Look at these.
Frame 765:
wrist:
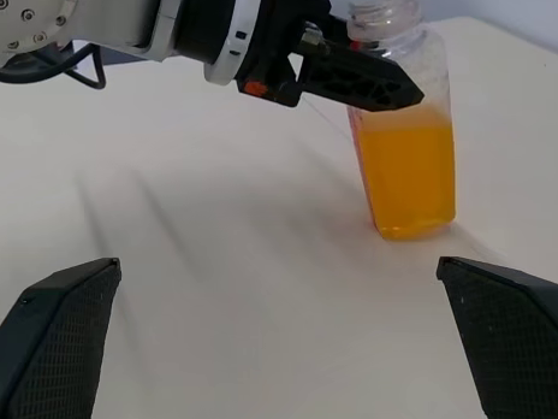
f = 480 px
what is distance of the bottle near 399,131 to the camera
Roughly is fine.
287 millimetres

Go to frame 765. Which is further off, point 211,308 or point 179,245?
Point 179,245

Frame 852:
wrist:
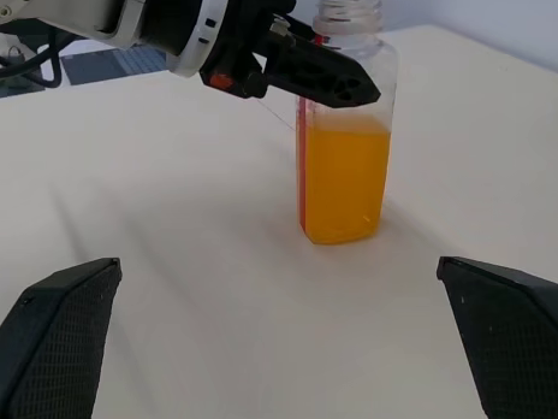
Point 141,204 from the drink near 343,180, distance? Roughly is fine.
168 millimetres

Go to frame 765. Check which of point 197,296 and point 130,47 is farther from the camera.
Point 197,296

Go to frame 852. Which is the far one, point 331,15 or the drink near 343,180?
The drink near 343,180

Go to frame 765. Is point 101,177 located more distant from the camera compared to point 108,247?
Yes

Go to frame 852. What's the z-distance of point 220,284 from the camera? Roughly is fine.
310 millimetres

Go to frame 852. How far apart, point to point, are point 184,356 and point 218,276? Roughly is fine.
68 millimetres

